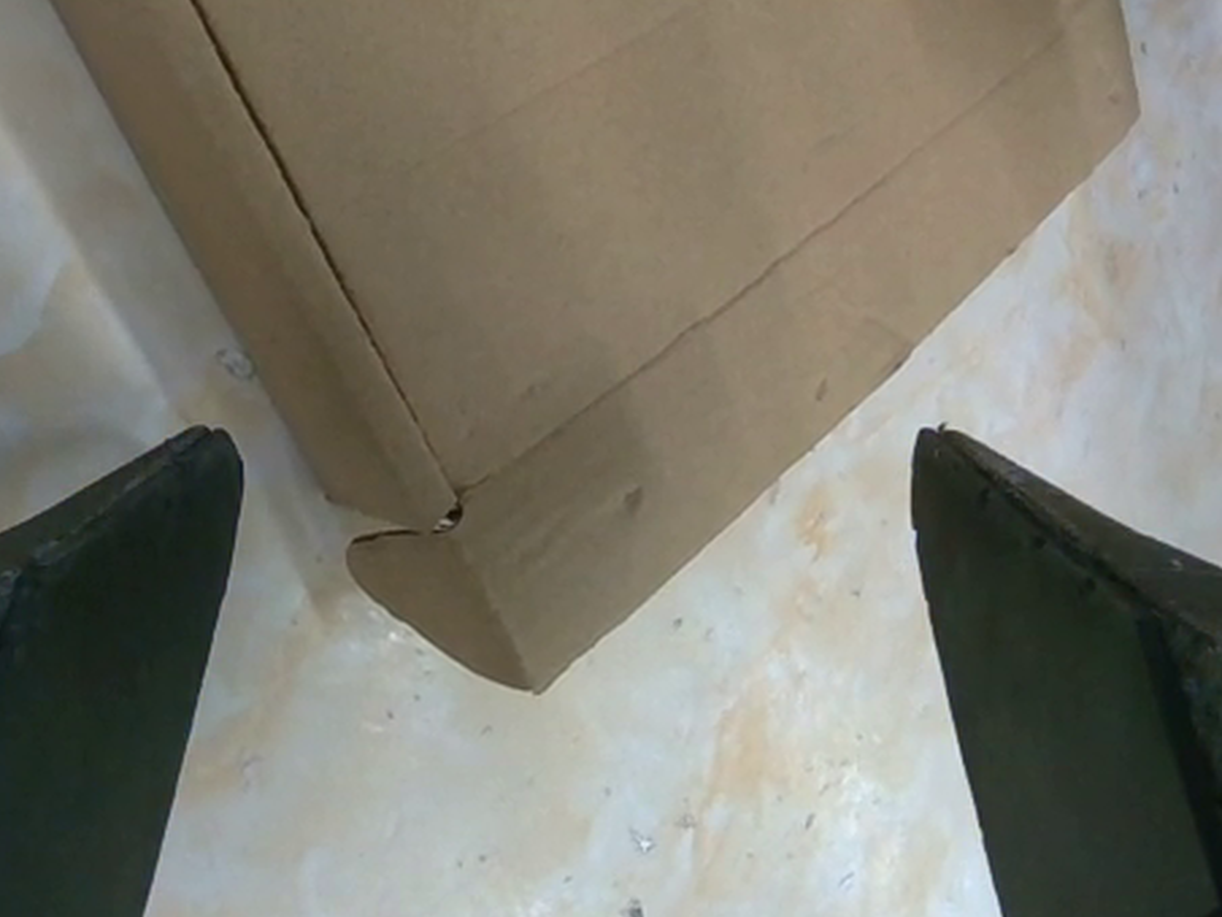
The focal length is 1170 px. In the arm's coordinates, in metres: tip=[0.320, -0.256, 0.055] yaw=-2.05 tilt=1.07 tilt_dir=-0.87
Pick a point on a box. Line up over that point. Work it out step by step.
Box: at (569, 44)
Spot straight below the gripper: (523, 459)
Offset right in the picture ≈ 0.005 m
Offset up in the picture ≈ 0.057 m
Picture right, in the arm's axes = (cos(yaw), sin(yaw)) = (cos(-2.05), sin(-2.05)) = (-0.461, -0.887)
Picture up, in the arm's axes = (-sin(yaw), cos(yaw)) = (0.887, -0.461)
Move = offset right × picture right + offset up × picture up = 0.005 × (-0.461, -0.887) + 0.057 × (0.887, -0.461) = (0.048, -0.031) m
Target = tip + move = (0.320, -0.256) + (0.048, -0.031) = (0.368, -0.287) m
Length of the move = √(0.048² + (-0.031)²) = 0.057 m
Already lined up (within 0.02 m)? 0.057 ≥ 0.02, so no
